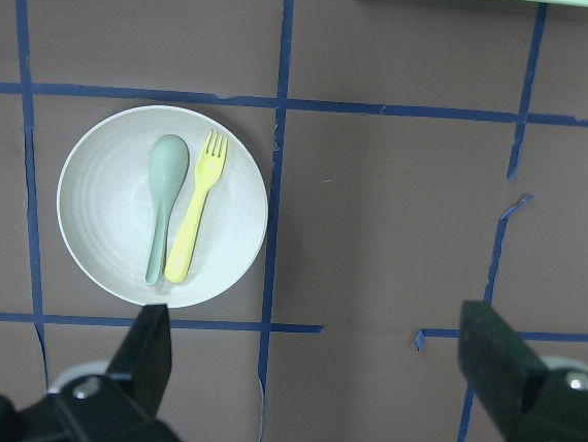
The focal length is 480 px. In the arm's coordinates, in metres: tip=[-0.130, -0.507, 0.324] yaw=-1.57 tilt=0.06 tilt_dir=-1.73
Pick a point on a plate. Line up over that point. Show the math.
Plate: at (95, 200)
Spot straight below the gripper: (277, 165)
Error right in the image ~ -0.179 m
Error up in the image ~ -0.030 m
Image right, in the arm's axes = (cos(yaw), sin(yaw)) = (cos(-1.57), sin(-1.57)) = (0.001, -1.000)
Image up, in the arm's axes = (-sin(yaw), cos(yaw)) = (1.000, 0.001)
Move = error right * image right + error up * image up = -0.179 * (0.001, -1.000) + (-0.030) * (1.000, 0.001) = (-0.030, 0.179) m
Target = tip + move = (-0.130, -0.507) + (-0.030, 0.179) = (-0.160, -0.328) m
Length of the move = sqrt((-0.030)**2 + 0.179**2) = 0.181 m
Lined up already (within 0.02 m)? 0.181 >= 0.02, so no
